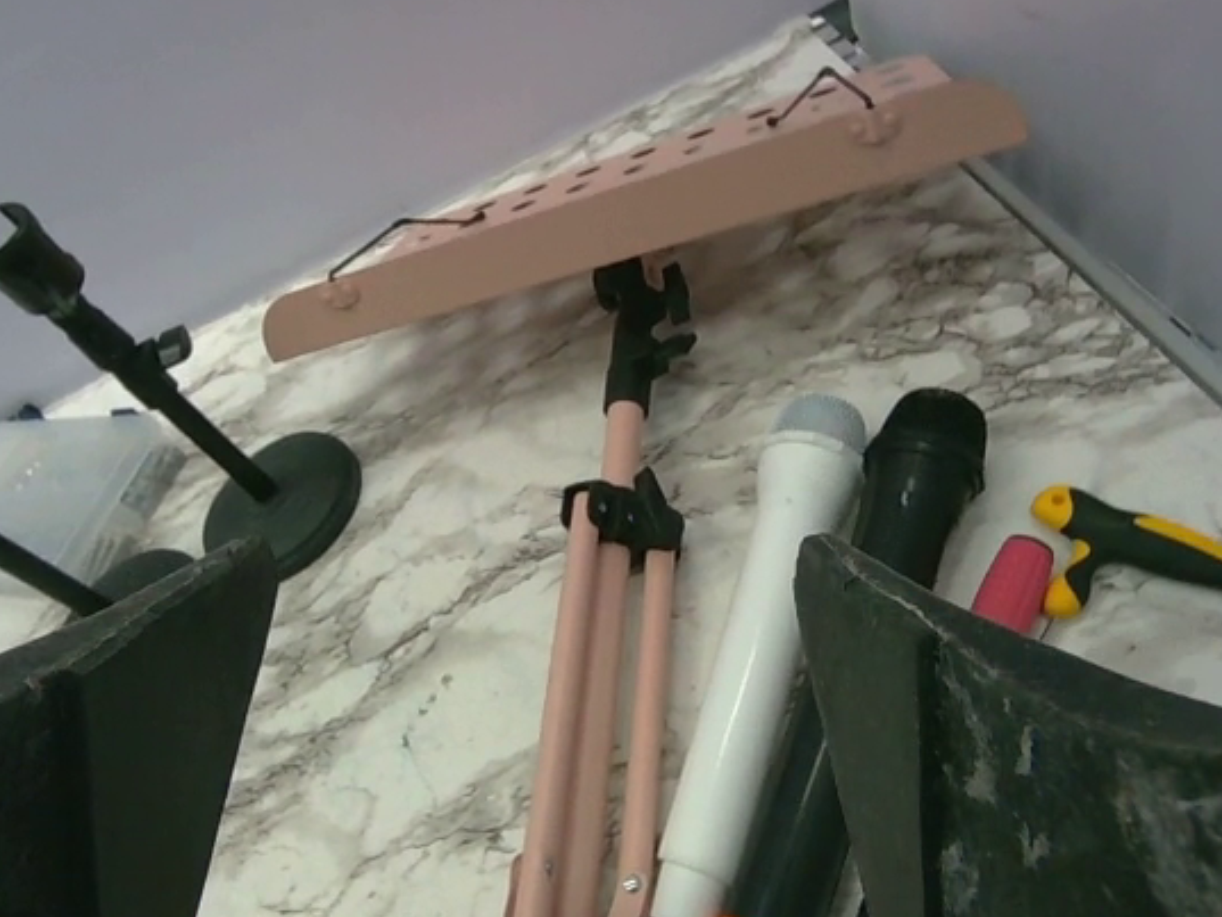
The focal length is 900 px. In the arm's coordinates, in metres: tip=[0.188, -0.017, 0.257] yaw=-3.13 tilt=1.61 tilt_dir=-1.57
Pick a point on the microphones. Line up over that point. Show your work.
Microphones: at (763, 665)
Spot straight below the gripper: (816, 905)
Offset right in the picture ≈ -0.003 m
Offset up in the picture ≈ 0.088 m
Picture right, in the arm's axes = (cos(yaw), sin(yaw)) = (cos(-3.13), sin(-3.13)) = (-1.000, -0.012)
Picture up, in the arm's axes = (-sin(yaw), cos(yaw)) = (0.012, -1.000)
Move = offset right × picture right + offset up × picture up = -0.003 × (-1.000, -0.012) + 0.088 × (0.012, -1.000) = (0.004, -0.088) m
Goal = tip + move = (0.188, -0.017) + (0.004, -0.088) = (0.192, -0.105) m
Length of the move = √(0.004² + (-0.088)²) = 0.088 m
Lined up before moving (within 0.02 m)? 0.088 ≥ 0.02, so no
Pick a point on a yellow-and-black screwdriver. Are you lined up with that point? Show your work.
Yellow-and-black screwdriver: at (1138, 540)
Spot straight below the gripper: (816, 905)
Offset right in the picture ≈ 0.145 m
Offset up in the picture ≈ 0.115 m
Picture right, in the arm's axes = (cos(yaw), sin(yaw)) = (cos(-3.13), sin(-3.13)) = (-1.000, -0.012)
Picture up, in the arm's axes = (-sin(yaw), cos(yaw)) = (0.012, -1.000)
Move = offset right × picture right + offset up × picture up = 0.145 × (-1.000, -0.012) + 0.115 × (0.012, -1.000) = (-0.144, -0.117) m
Goal = tip + move = (0.188, -0.017) + (-0.144, -0.117) = (0.044, -0.134) m
Length of the move = √((-0.144)² + (-0.117)²) = 0.186 m
Lined up (within 0.02 m)? 0.186 ≥ 0.02, so no
